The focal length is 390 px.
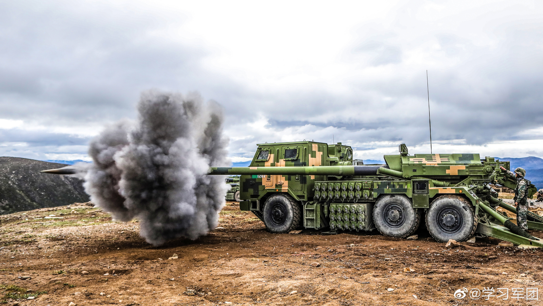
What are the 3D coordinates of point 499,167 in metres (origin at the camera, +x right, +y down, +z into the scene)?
(6.13, 0.39, 10.57)

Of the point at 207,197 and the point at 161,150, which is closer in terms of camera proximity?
the point at 161,150

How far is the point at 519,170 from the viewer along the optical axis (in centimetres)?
1043

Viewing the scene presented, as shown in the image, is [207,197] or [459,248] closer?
[459,248]

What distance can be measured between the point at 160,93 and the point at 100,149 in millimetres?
2255

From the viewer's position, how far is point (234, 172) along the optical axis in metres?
12.3

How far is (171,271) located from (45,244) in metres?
5.62

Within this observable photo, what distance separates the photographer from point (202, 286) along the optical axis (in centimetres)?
688

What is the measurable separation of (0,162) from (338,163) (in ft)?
97.0

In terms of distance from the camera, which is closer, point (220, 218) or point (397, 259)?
point (397, 259)

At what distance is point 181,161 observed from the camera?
1044 cm

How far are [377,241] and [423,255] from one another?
198cm

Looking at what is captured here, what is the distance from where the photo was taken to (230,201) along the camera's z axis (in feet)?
91.5

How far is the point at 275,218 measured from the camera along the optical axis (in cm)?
1322

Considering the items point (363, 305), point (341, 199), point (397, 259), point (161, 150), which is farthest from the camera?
point (341, 199)

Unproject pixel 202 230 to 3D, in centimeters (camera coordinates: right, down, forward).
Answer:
(-204, 229, 1167)

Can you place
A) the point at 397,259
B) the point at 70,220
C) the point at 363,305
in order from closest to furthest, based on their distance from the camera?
the point at 363,305, the point at 397,259, the point at 70,220

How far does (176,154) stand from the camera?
10.3 meters

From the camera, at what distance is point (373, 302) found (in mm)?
5438

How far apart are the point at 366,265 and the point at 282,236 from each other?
480cm

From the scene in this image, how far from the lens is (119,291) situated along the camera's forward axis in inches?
258

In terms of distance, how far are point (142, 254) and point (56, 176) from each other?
25775 mm

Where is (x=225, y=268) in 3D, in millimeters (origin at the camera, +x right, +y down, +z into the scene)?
(-959, 2381, 8141)
